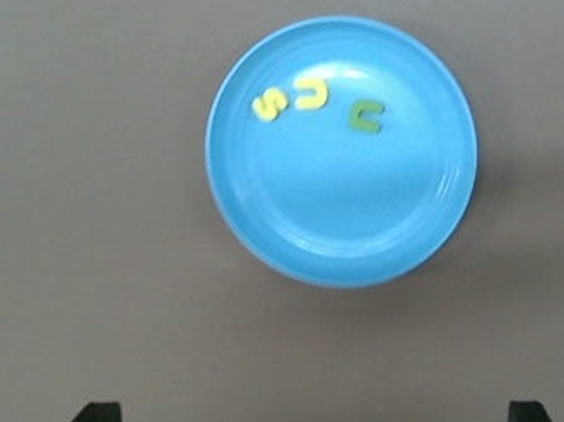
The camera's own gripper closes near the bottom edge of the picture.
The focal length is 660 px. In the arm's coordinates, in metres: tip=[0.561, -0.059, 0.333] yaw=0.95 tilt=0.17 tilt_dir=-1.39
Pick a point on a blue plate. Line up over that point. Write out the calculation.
Blue plate: pixel (340, 137)
Going straight down, the gripper lands at: (398, 156)
Error right in the picture: about -0.042 m
Error up in the picture: about 0.014 m
Picture right, in the arm's axes = (cos(yaw), sin(yaw)) = (cos(0.95), sin(0.95)) = (0.582, 0.813)
Picture up, in the arm's axes = (-sin(yaw), cos(yaw)) = (-0.813, 0.582)
Move = error right * picture right + error up * picture up = -0.042 * (0.582, 0.813) + 0.014 * (-0.813, 0.582) = (-0.036, -0.026) m
New position = tip + move = (0.561, -0.059) + (-0.036, -0.026) = (0.525, -0.085) m
Distance to move = sqrt((-0.036)^2 + (-0.026)^2) = 0.044 m
Lined up already (within 0.02 m)? 0.044 >= 0.02, so no
